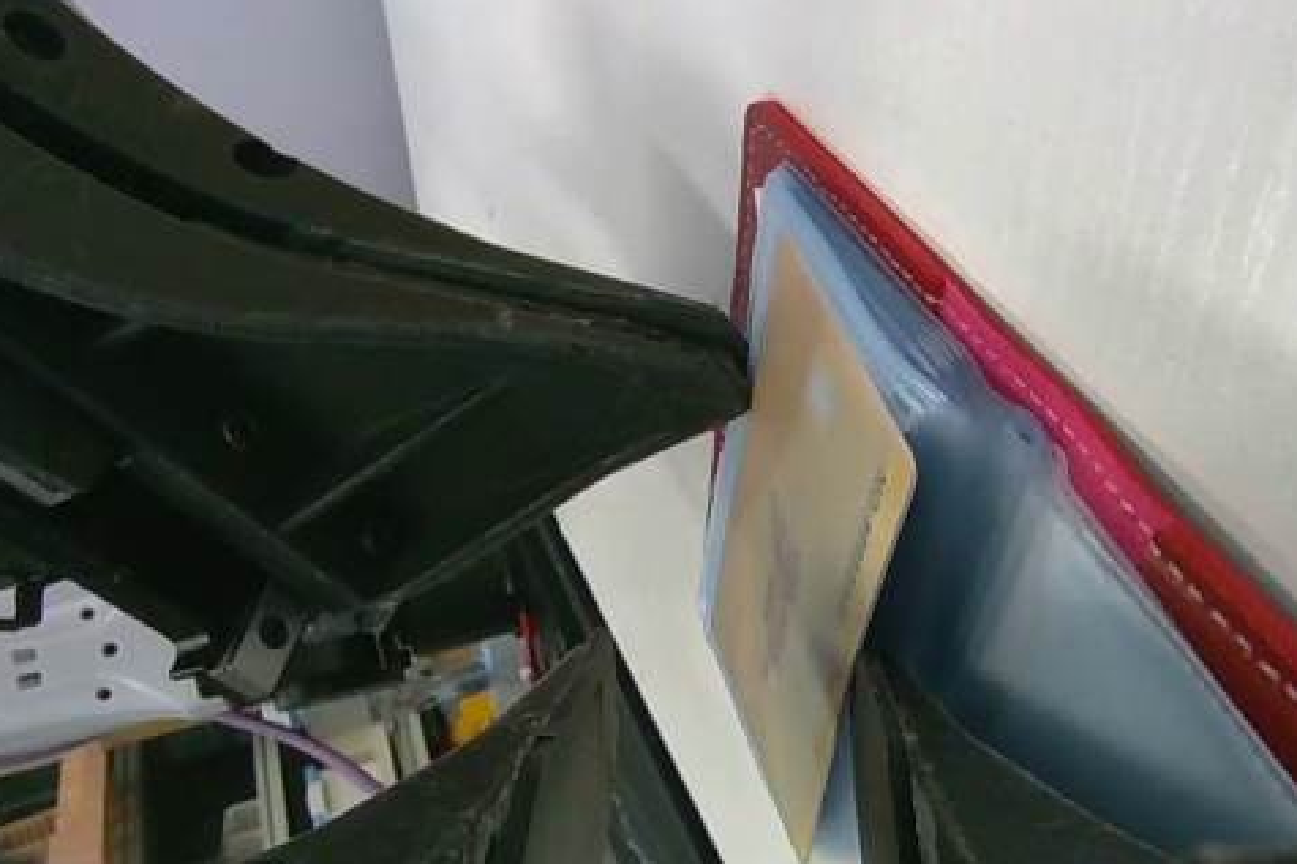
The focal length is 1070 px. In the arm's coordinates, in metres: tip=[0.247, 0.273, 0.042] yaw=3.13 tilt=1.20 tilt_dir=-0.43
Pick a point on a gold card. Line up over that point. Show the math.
Gold card: at (826, 470)
Going straight down, the gripper lands at: (823, 641)
Error right in the picture ≈ -0.001 m
Error up in the picture ≈ 0.026 m
Picture right, in the arm's axes = (cos(yaw), sin(yaw)) = (cos(3.13), sin(3.13)) = (-1.000, 0.012)
Picture up, in the arm's axes = (-sin(yaw), cos(yaw)) = (-0.012, -1.000)
Move = error right * picture right + error up * picture up = -0.001 * (-1.000, 0.012) + 0.026 * (-0.012, -1.000) = (0.001, -0.026) m
New position = tip + move = (0.247, 0.273) + (0.001, -0.026) = (0.248, 0.247) m
Length of the move = sqrt(0.001^2 + (-0.026)^2) = 0.026 m
Lined up before the move (within 0.02 m)? 0.026 >= 0.02, so no
